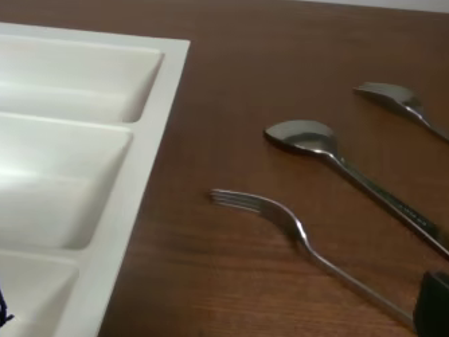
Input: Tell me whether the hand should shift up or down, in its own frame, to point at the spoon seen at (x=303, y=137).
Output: Down
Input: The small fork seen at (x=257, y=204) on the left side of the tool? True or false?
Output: False
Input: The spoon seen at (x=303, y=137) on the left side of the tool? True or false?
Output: False
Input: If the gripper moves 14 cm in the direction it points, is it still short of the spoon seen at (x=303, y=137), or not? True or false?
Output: True
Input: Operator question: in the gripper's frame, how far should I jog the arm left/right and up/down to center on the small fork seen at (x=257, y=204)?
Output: 1.4 in to the right / 4.1 in down
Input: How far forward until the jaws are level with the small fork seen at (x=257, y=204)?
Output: About 7.4 in
